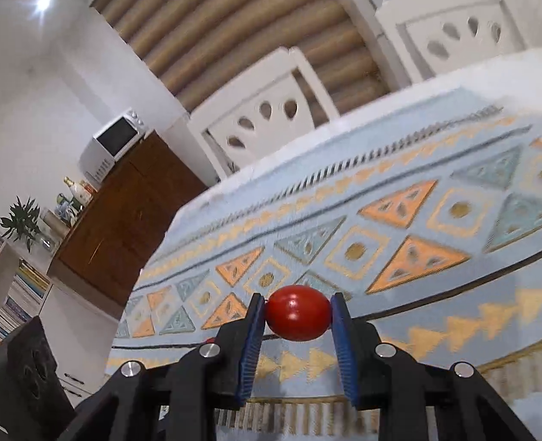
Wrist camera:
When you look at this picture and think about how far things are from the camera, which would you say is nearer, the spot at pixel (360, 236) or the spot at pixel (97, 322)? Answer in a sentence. Between the spot at pixel (360, 236) and the spot at pixel (97, 322), the one more in the foreground is the spot at pixel (360, 236).
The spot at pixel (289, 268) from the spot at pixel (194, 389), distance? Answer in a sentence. In the real scene, the spot at pixel (289, 268) and the spot at pixel (194, 389) are separated by 20.9 centimeters, point to point.
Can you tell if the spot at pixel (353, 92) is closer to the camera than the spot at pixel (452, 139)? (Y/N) N
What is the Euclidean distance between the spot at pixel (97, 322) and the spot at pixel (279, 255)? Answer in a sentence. Going straight from the spot at pixel (97, 322) to the spot at pixel (279, 255) covers 158.2 centimeters.
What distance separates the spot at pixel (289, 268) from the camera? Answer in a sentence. From the viewpoint of this photo, the spot at pixel (289, 268) is 26.6 centimeters away.
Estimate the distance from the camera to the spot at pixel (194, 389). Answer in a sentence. From where the picture was taken, the spot at pixel (194, 389) is about 6.1 centimeters away.
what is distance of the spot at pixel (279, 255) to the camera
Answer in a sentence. The camera is separated from the spot at pixel (279, 255) by 28.6 centimeters.
